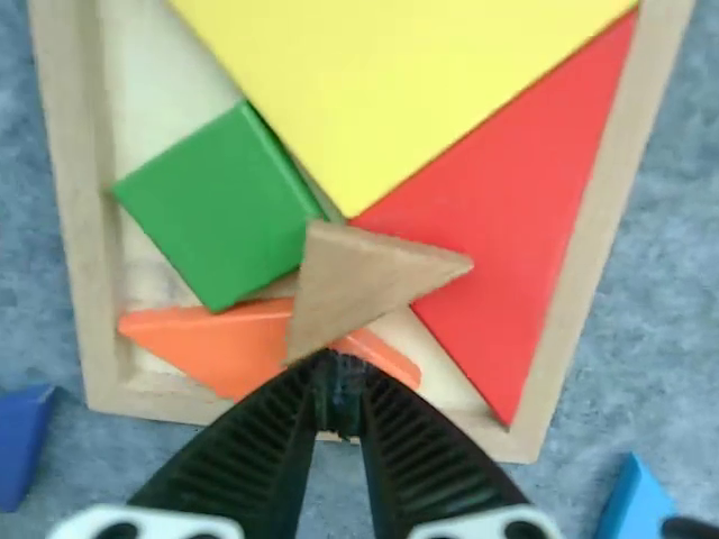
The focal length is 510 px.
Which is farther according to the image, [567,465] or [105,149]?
[567,465]

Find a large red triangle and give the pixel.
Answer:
(529, 246)

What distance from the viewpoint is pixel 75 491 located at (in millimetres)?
157

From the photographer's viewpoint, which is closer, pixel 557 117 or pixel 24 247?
pixel 557 117

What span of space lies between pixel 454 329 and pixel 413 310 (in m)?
0.01

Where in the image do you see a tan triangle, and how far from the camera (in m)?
(360,281), 0.100 m

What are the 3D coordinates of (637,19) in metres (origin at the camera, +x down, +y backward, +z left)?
(-0.046, -0.093, -0.049)

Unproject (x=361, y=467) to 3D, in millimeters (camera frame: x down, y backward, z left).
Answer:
(59, -151, 3)

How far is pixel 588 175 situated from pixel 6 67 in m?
0.12

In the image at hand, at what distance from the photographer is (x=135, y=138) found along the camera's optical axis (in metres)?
0.11

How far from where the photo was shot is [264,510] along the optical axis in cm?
7.8

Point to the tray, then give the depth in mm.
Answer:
[66,222], 111 mm

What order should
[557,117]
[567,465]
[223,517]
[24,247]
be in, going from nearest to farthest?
[223,517]
[557,117]
[24,247]
[567,465]

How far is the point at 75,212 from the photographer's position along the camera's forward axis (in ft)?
0.36

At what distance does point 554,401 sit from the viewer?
13.0 cm

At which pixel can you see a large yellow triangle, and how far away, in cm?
(382,80), 9.8 cm

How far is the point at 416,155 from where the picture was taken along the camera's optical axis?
0.339ft

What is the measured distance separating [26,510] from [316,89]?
0.16 meters

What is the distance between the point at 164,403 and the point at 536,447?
99mm

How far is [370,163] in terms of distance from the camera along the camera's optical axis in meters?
0.10

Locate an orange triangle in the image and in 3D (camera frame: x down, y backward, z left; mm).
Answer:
(215,343), at (18, -123, 38)

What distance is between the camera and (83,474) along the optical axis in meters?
0.15

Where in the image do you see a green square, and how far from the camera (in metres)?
(215, 208), 0.108 metres
